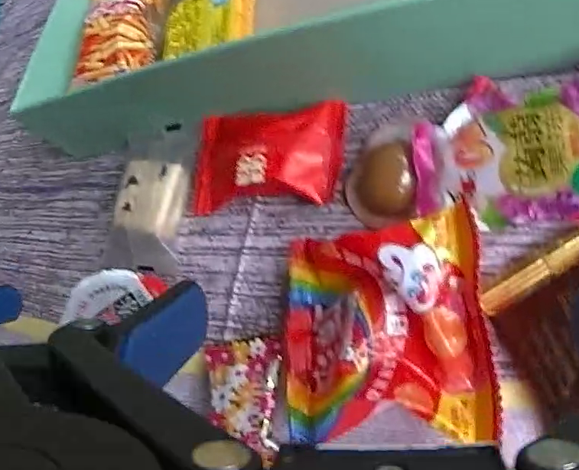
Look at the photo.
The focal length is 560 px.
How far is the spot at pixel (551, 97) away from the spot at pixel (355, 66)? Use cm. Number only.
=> 7.9
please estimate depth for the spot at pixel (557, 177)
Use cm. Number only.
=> 17.2
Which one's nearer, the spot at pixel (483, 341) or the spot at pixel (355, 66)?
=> spot at pixel (483, 341)
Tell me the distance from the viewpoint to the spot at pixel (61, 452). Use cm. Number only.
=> 6.0
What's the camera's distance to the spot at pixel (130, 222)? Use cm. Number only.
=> 26.7
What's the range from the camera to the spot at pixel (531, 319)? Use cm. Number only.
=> 17.7
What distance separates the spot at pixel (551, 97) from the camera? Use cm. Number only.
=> 18.1
